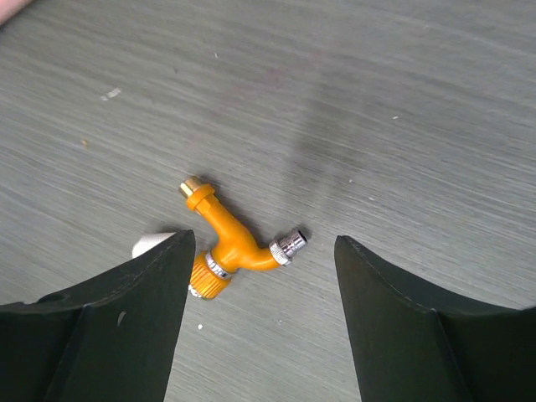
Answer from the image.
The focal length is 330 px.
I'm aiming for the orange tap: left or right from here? Left
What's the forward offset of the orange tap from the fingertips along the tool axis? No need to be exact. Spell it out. Six centimetres
